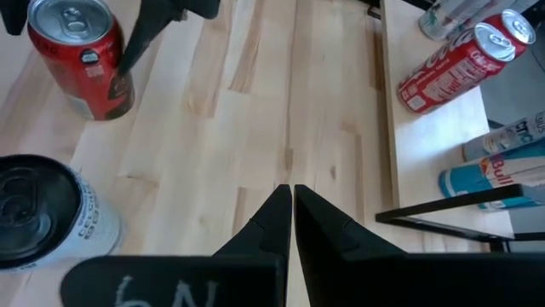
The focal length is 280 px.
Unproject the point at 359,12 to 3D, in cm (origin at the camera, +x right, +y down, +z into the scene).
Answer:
(17.2, -26.6, 53.1)

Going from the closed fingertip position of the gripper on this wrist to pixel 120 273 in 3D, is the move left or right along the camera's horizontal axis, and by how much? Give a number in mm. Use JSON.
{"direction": "left", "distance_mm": 29}

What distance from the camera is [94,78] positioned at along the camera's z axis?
0.769 feet

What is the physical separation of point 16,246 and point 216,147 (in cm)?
22.5

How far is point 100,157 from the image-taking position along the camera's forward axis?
294 millimetres

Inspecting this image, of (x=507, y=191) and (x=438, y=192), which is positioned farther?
(x=438, y=192)

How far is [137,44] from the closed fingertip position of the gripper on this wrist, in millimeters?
200

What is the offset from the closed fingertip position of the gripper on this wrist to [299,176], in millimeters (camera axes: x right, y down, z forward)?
(27, 16, 254)

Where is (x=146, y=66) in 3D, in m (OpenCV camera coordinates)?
(-0.156, -0.105, 0.348)

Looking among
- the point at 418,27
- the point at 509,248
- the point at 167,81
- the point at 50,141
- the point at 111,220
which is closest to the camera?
the point at 111,220

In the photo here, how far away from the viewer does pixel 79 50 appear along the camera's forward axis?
0.21 m

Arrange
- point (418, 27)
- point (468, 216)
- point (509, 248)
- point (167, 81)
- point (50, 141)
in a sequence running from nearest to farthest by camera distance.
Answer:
point (50, 141) → point (167, 81) → point (468, 216) → point (509, 248) → point (418, 27)

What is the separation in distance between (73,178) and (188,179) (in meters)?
0.17

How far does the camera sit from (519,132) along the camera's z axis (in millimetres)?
344

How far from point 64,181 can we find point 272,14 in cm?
40.7

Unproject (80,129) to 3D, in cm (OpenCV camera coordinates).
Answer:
(-20.6, -2.3, 29.7)

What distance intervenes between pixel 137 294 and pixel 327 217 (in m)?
0.05

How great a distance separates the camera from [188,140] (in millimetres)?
332

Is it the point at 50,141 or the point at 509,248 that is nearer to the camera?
the point at 50,141

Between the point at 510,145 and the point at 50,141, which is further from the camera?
the point at 510,145

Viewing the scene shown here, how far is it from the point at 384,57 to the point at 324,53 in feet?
0.32

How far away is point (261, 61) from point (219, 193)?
206 mm

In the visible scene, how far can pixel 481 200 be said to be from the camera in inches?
9.67

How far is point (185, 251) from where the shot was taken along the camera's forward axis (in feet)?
0.95

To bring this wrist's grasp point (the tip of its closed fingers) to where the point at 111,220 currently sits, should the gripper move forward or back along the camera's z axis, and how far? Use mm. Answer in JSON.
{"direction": "forward", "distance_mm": 101}

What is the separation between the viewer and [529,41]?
344 mm

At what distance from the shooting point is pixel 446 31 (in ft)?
1.55
